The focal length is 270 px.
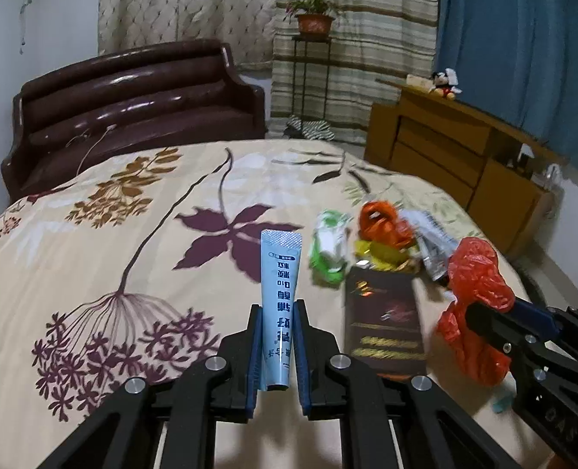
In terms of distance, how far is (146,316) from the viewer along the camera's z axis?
0.171m

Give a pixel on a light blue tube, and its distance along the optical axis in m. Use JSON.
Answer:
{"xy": [282, 268], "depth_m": 0.128}

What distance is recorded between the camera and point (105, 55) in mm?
1314

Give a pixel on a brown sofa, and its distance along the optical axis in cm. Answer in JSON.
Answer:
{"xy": [135, 100], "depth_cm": 158.7}

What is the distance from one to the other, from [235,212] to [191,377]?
0.234 m

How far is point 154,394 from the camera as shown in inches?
2.33

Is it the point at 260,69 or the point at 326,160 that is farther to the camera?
the point at 260,69

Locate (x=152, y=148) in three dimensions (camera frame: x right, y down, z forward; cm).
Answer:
(-82.7, -54.0, 139.9)

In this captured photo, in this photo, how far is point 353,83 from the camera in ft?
6.391

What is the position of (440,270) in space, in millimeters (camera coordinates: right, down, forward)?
(127, 28, 192)

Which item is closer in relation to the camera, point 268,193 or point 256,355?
point 256,355

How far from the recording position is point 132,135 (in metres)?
1.391

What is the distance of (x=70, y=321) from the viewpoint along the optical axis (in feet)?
0.499

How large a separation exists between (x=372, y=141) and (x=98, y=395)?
204.8cm

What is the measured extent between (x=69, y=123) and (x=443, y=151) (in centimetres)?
249.8

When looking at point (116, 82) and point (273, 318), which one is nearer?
point (273, 318)

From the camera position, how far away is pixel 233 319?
180 mm

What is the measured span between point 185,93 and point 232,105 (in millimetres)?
397

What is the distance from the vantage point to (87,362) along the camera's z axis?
0.130m

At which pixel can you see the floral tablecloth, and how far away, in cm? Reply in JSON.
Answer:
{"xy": [101, 259], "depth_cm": 21.3}
